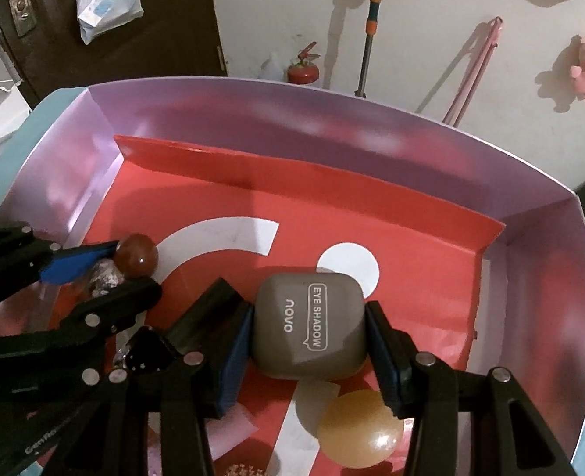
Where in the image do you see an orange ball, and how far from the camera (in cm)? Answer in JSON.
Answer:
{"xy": [360, 428], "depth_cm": 9.0}

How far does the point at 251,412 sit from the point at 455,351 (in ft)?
0.357

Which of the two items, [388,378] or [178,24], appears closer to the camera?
[388,378]

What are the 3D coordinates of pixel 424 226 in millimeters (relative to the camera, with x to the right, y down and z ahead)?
(72, -6, 134)

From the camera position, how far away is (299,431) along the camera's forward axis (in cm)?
10.5

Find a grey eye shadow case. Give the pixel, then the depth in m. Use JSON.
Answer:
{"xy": [311, 325], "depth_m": 0.105}

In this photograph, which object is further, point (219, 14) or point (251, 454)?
point (219, 14)

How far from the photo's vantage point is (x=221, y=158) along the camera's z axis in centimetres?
14.3

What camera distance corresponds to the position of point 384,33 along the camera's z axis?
68.7 centimetres

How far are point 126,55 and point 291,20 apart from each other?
2.042 feet

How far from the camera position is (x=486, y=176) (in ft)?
0.331

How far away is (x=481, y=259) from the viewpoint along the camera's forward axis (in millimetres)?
128

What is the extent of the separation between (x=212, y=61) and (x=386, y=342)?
133.2cm

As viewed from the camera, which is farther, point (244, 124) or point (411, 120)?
point (244, 124)

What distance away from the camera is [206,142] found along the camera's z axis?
14.8cm

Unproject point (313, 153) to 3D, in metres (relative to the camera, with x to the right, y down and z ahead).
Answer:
(0.010, -0.043, 0.131)

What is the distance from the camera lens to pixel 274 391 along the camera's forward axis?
115mm

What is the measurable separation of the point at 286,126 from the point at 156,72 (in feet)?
3.271

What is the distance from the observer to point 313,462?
9.7 centimetres
